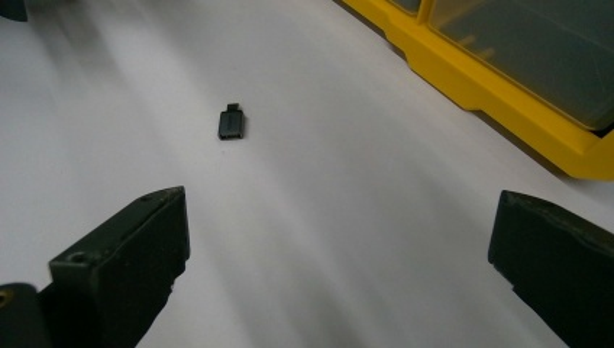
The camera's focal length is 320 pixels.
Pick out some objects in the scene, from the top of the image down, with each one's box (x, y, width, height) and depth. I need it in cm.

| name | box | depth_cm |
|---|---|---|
| yellow plastic organizer case | [342, 0, 272, 180] | 16.1 |
| black USB adapter | [219, 103, 26, 38] | 19.5 |

